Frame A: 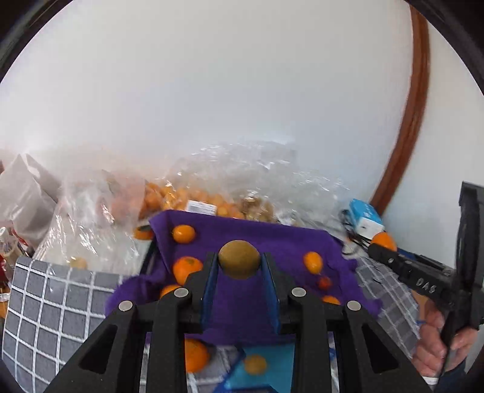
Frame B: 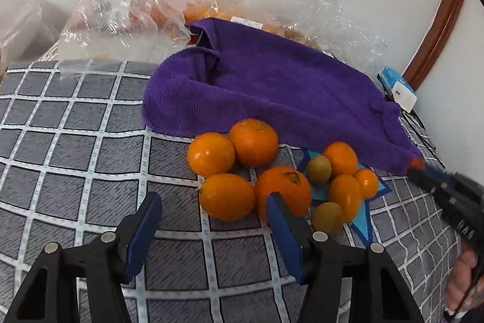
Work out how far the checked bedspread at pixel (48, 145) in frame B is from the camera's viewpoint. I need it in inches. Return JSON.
{"result_in": 5.3}
